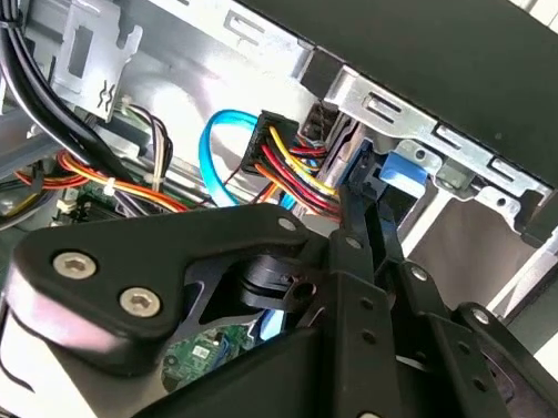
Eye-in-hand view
(1) What is the longest dimension of the blue bracket at (399, 175)?
Solution: 1.6 cm
(2) How wide do my fingers need to spread to hold the blue bracket at (399, 175)?
Solution: 1.0 cm
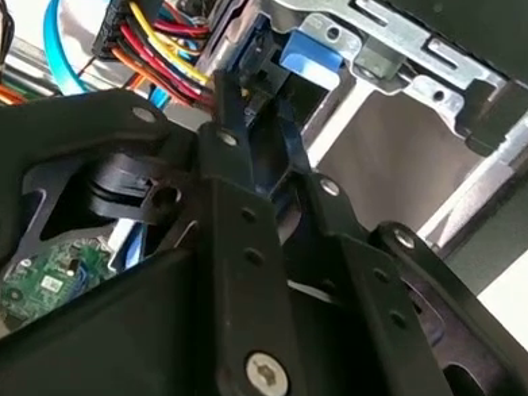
(3) What is the longest dimension of the blue carrier at (307, 56)?
Solution: 1.6 cm
(4) How wide do my fingers need to spread to hold the blue carrier at (307, 56)?
Solution: 1.0 cm
